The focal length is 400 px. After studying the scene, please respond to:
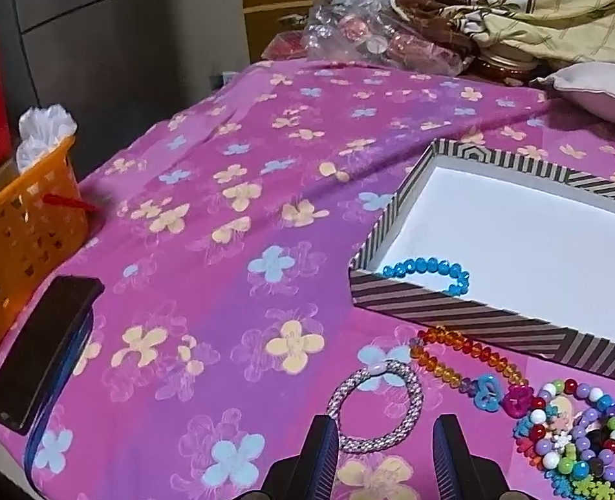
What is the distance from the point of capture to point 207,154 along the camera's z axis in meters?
0.539

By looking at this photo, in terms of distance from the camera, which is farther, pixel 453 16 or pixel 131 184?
pixel 453 16

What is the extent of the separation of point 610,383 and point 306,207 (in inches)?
11.94

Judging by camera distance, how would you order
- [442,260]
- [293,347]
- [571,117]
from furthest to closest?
[571,117] → [442,260] → [293,347]

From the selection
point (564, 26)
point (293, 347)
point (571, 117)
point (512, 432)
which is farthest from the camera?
point (564, 26)

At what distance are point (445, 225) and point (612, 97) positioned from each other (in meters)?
0.386

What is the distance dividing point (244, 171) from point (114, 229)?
0.169 m

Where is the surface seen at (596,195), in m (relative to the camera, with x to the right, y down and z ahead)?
(0.295, -0.072, 0.336)

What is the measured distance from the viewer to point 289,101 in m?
0.648

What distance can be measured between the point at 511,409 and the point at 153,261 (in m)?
0.320

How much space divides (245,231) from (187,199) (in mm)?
127

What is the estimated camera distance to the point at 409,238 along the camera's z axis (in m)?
0.333

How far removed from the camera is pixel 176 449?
217 mm

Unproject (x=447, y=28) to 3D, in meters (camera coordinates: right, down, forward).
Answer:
(0.299, -0.550, 0.814)

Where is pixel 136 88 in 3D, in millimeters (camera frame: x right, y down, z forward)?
(-616, -582, 1233)

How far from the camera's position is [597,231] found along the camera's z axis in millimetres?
314

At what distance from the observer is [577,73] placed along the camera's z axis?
1.578 ft

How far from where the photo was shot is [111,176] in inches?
21.83

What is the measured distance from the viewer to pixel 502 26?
0.758m

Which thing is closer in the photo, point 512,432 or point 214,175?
point 512,432

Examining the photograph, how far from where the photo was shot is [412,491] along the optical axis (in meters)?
0.176

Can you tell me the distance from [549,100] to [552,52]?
27.1 cm

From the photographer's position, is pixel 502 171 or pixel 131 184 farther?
pixel 131 184
